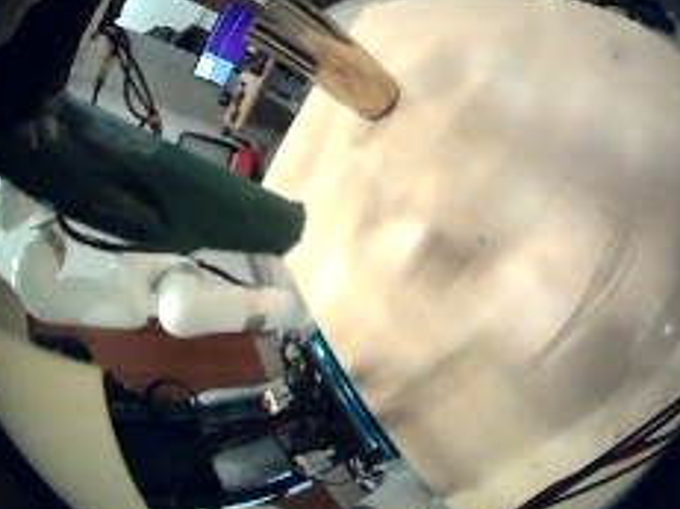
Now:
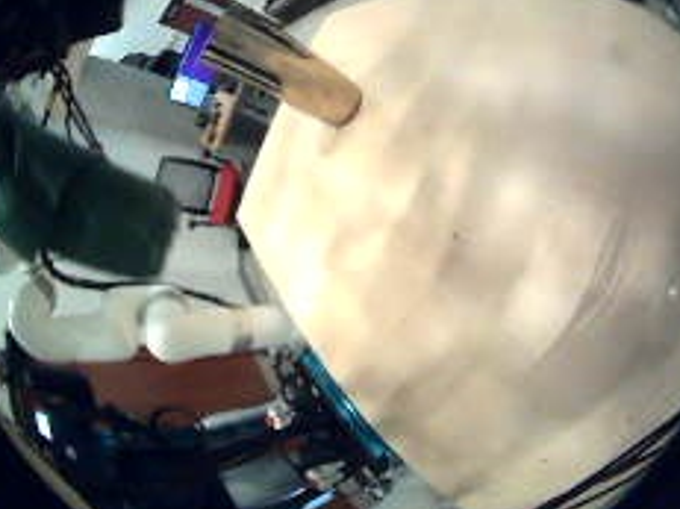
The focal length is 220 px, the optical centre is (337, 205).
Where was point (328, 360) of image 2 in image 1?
[337, 348]
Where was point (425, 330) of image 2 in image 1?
[437, 326]
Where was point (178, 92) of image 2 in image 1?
[202, 69]
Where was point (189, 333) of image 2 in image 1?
[204, 309]
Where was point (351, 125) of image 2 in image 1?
[385, 119]
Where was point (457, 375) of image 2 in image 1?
[463, 371]
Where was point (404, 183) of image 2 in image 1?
[432, 183]
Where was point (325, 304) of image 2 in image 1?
[340, 291]
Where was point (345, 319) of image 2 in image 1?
[360, 307]
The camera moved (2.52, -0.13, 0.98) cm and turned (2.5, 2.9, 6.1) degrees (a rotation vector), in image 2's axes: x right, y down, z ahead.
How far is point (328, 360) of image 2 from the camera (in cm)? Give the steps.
Match in image 1: (337, 348)
Lens distortion: too large to triangulate
Depth ≈ 32.9 cm
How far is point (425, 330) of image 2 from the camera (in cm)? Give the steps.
Match in image 1: (437, 326)
Lens distortion: too large to triangulate
Depth ≈ 23.4 cm
